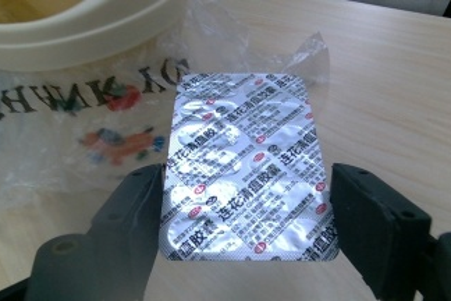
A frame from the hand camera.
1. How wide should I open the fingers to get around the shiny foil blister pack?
48 mm
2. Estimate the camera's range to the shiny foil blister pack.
86 mm
